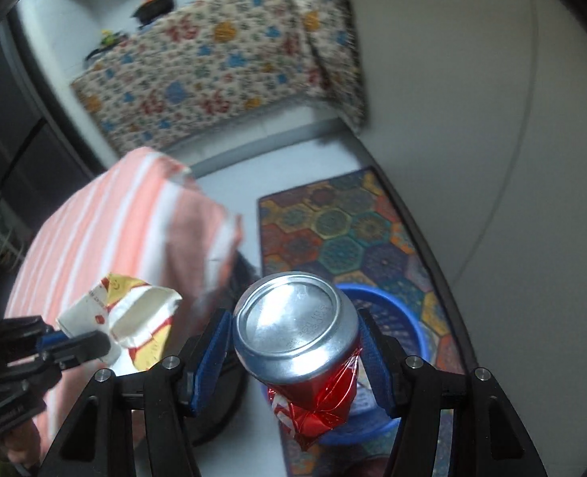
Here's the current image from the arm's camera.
How far is the crushed red can at (297, 333) from me, looking through this camera?
9.9 cm.
Which of pixel (422, 342) or pixel (261, 140) is the shorter distance from the camera?
Pixel (422, 342).
Do you think pixel (399, 399) or pixel (248, 317) is closer to the camera?
Pixel (399, 399).
what is distance of pixel (114, 217) to the camera
29.2 cm.
Where along the depth axis is pixel (327, 359), counting from the camera?
8.9 cm.
please estimate depth for pixel (217, 321)
9.9 cm.
The crushed red can at (297, 333) to pixel (114, 217), how far?
33.6 cm.
Can you estimate how far pixel (248, 317) is from pixel (327, 359)?
4.1 cm.
